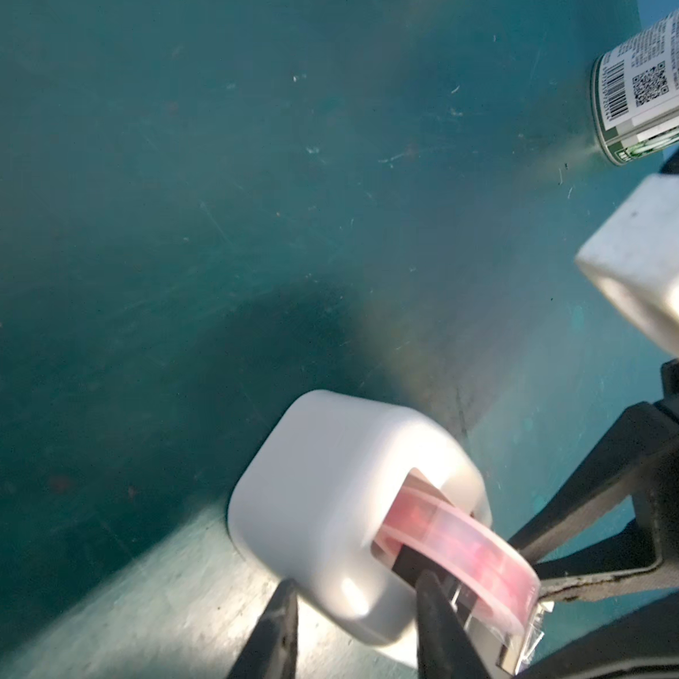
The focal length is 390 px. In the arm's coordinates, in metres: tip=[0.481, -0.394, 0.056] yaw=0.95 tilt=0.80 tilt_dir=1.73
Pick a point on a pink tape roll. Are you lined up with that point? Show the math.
Pink tape roll: pixel (462, 551)
Where the gripper would land if it went straight down: (360, 560)
Error right in the picture: about 0.021 m
Error up in the picture: about 0.002 m
Picture right, in the arm's axes = (cos(yaw), sin(yaw)) = (cos(0.95), sin(0.95)) = (0.582, 0.813)
Picture up, in the arm's axes = (-sin(yaw), cos(yaw)) = (-0.813, 0.582)
Move = error right * picture right + error up * picture up = 0.021 * (0.582, 0.813) + 0.002 * (-0.813, 0.582) = (0.011, 0.018) m
Goal = tip + move = (0.481, -0.394) + (0.011, 0.018) = (0.492, -0.376) m
Distance to move = sqrt(0.011^2 + 0.018^2) = 0.021 m
Lined up (within 0.02 m)? 0.021 >= 0.02, so no
